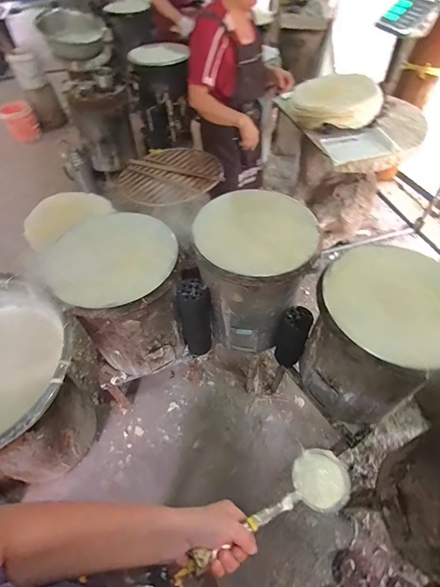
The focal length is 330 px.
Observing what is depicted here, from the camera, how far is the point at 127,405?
154.8 centimetres

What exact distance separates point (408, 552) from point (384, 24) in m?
2.091

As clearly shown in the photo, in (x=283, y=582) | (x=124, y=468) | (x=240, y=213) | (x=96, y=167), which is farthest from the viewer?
(x=96, y=167)

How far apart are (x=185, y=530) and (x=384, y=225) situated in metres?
2.350

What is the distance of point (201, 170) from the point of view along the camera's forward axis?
1.288m

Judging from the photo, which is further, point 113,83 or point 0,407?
point 113,83

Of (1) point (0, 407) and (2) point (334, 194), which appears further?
(2) point (334, 194)

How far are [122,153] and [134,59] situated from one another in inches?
23.75

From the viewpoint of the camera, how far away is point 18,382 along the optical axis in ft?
3.701

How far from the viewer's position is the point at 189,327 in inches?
51.64

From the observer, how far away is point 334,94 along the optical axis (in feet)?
6.138

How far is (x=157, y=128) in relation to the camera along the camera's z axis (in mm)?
2345

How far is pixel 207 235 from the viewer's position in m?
1.067

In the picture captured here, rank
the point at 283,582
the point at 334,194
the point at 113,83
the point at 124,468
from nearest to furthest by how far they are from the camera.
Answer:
the point at 283,582 < the point at 124,468 < the point at 334,194 < the point at 113,83

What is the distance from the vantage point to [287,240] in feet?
3.406

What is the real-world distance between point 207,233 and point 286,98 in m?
1.330

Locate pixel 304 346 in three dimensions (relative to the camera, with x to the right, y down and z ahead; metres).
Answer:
(0.312, 0.194, 1.197)

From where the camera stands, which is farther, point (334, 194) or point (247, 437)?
point (334, 194)

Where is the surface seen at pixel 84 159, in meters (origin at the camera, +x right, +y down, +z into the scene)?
(-0.991, -0.988, 2.378)

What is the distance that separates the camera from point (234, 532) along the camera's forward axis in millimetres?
394

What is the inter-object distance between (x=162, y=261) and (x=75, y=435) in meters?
0.743

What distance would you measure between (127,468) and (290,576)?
2.414 feet

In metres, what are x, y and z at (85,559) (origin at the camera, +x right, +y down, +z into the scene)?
(-0.142, 0.281, 0.347)
